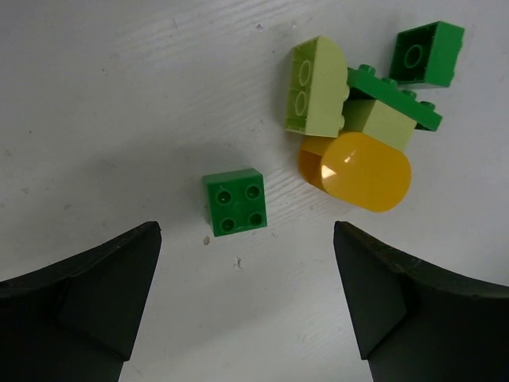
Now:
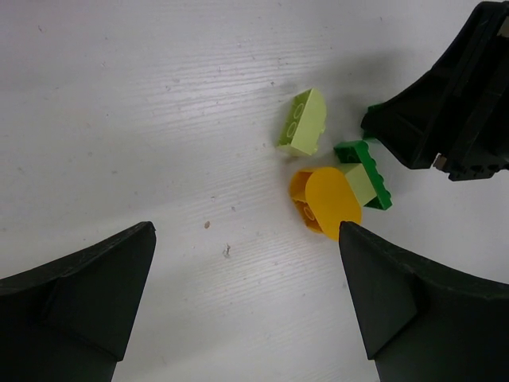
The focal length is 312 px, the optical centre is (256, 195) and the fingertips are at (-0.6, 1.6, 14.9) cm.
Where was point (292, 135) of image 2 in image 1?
[304, 113]
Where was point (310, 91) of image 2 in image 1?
[317, 41]
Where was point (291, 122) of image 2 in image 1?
[297, 90]
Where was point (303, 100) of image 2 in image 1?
[308, 55]
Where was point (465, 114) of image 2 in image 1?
out of view
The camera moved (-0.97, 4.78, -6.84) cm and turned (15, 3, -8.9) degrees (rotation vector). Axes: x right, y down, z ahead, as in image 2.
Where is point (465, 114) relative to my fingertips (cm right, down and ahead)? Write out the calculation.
Same point in image 1: out of view, so can't triangulate
Depth by eye ≈ 19.1 cm
Right of the camera ≈ 13.0 cm
Down from the camera ≈ -5.0 cm
From the fingertips = (right, down, depth) - fingertips = (13.0, -5.0, 19.1) - (-0.6, 1.6, 14.9) = (13.6, -6.6, 4.2) cm
Between the fingers? no
